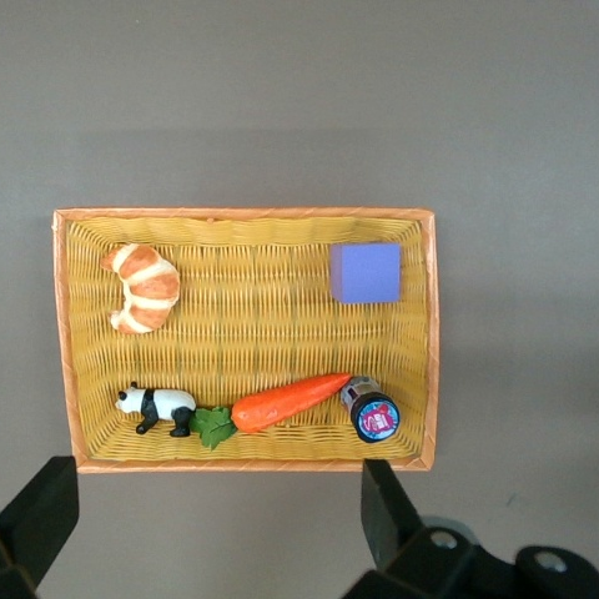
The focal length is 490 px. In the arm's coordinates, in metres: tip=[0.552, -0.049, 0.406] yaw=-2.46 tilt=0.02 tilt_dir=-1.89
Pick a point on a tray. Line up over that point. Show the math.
Tray: at (258, 323)
Where the gripper would land: (236, 331)
Gap right in the picture ≈ 0.026 m
Gap up in the picture ≈ 0.008 m
Picture right, in the arm's axes = (cos(yaw), sin(yaw)) = (cos(-2.46), sin(-2.46)) = (-0.777, -0.630)
Picture up, in the arm's axes = (-sin(yaw), cos(yaw)) = (0.630, -0.777)
Move = gap right × picture right + gap up × picture up = 0.026 × (-0.777, -0.630) + 0.008 × (0.630, -0.777) = (-0.015, -0.023) m
Target = tip + move = (0.552, -0.049) + (-0.015, -0.023) = (0.537, -0.072) m
Length of the move = √((-0.015)² + (-0.023)²) = 0.027 m
Already lined up (within 0.02 m)? 0.027 ≥ 0.02, so no
